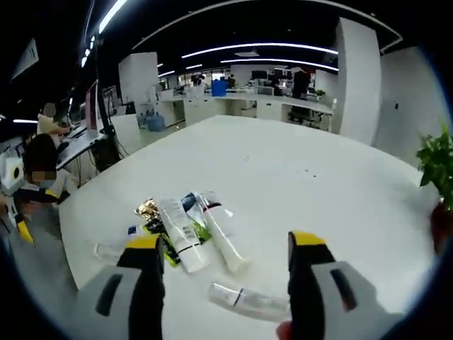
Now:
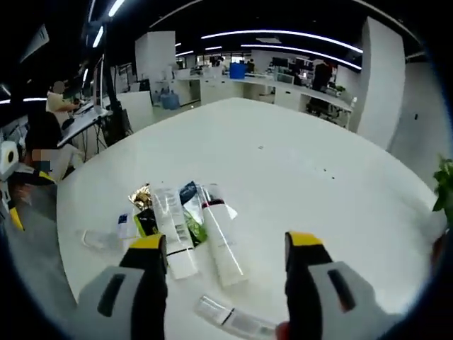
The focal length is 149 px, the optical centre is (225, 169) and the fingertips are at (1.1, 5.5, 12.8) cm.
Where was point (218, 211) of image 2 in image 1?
[217, 213]
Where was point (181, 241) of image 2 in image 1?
[188, 240]
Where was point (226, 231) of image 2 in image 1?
[225, 226]
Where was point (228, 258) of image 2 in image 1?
[229, 246]
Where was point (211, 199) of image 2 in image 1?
[210, 203]
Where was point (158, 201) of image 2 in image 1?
[163, 211]
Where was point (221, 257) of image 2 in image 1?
[224, 248]
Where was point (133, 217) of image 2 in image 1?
[142, 227]
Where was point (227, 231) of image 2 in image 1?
[225, 226]
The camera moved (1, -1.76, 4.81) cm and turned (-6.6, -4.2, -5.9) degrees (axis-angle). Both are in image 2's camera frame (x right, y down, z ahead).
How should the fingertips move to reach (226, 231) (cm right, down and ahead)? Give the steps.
In image 1: (225, 226)
Lens distortion: small
Without the rotation = (225, 226) rotated by (6.6, 4.2, 5.9) degrees = (231, 207)
Shift in y = 207 - 231 = -24 px
Pixels from centre = 207 - 169 = 38 px
Depth = (focal length * move down - pixels from centre * move ahead) / shift = (149 * (-1.76) - 38 * 4.81) / (-24) = (-262.24 - 182.78) / (-24) = -445.02 / (-24) = 18.5 cm
Right of the camera ≈ 0.2 cm
Down from the camera ≈ 8.2 cm
From the fingertips = (right, down, depth) - fingertips = (0.2, 8.2, 18.5) - (1.1, 5.5, 12.8) = (-0.9, 2.7, 5.7) cm
Between the fingers? no
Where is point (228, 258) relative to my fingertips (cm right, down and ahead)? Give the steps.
In image 1: (229, 246)
Lens distortion: too large to triangulate
Depth by eye ≈ 15.5 cm
Right of the camera ≈ 0.4 cm
Down from the camera ≈ 10.7 cm
From the fingertips = (right, down, depth) - fingertips = (0.4, 10.7, 15.5) - (1.1, 5.5, 12.8) = (-0.7, 5.2, 2.7) cm
Between the fingers? no
